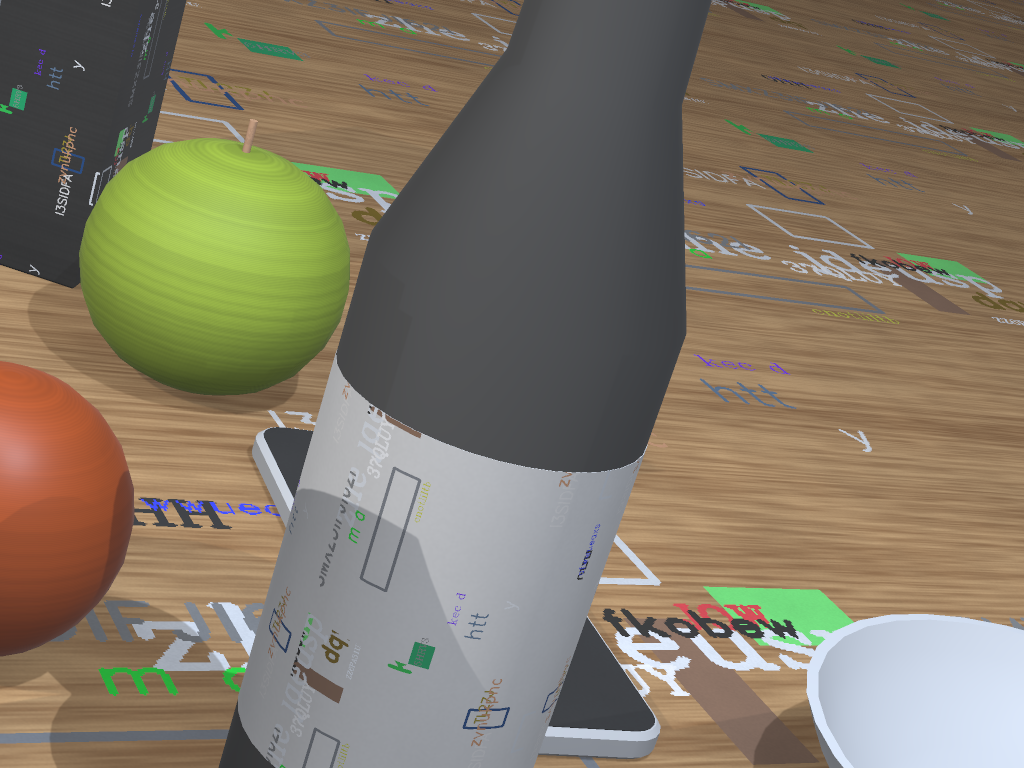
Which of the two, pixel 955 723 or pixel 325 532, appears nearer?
pixel 325 532

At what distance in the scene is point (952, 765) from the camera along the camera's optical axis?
0.509 meters

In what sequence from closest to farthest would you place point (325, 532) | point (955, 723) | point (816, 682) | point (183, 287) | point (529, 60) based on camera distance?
point (529, 60) < point (325, 532) < point (816, 682) < point (955, 723) < point (183, 287)

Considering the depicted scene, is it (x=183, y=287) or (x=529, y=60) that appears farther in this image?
(x=183, y=287)

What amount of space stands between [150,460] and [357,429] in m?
0.229

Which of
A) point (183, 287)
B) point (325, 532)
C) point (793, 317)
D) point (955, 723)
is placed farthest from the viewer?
point (793, 317)

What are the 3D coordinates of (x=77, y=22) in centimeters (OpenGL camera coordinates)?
(-14.2, 11.8, -62.0)

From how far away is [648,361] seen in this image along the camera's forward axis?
1.074 feet

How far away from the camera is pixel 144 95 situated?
660 millimetres

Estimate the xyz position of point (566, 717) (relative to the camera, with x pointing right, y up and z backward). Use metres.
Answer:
(0.013, -0.082, -0.467)

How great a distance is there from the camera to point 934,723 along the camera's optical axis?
0.515m

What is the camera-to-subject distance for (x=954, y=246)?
1.121 metres

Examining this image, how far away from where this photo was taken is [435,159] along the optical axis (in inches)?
12.97

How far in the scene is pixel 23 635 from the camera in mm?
409

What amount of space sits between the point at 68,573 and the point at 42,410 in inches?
1.39

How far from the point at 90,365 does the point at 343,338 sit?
0.275 meters

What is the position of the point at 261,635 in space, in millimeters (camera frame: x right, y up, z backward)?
(-48, -48, -361)

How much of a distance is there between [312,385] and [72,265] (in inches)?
3.69

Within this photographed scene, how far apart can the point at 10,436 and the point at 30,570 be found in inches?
1.12

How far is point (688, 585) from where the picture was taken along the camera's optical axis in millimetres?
579

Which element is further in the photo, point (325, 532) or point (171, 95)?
point (171, 95)

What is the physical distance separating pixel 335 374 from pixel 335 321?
0.831ft

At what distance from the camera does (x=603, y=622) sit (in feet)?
1.769
